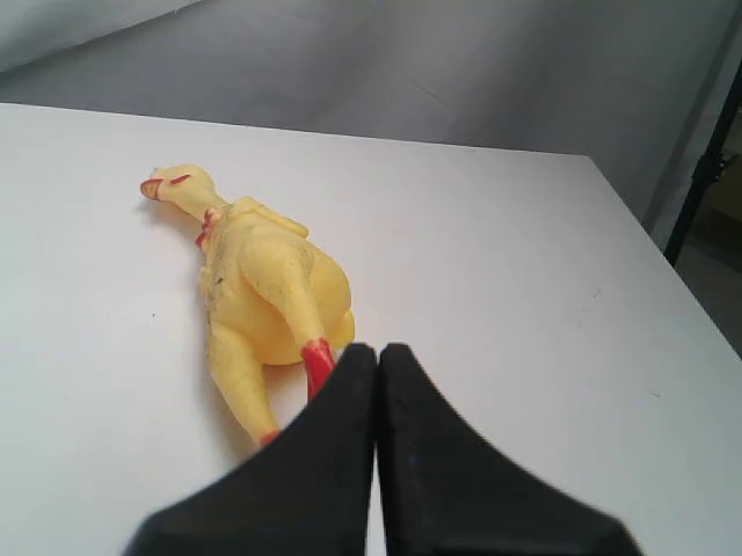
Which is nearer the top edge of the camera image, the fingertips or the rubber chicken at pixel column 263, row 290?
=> the rubber chicken at pixel column 263, row 290
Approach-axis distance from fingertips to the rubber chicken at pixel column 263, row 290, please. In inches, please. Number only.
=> 7.3
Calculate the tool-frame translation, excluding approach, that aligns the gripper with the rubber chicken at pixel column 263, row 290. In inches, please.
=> left by 2.3, down by 2.1
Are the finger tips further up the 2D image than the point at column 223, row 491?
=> yes
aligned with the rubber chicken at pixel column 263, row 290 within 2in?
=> no
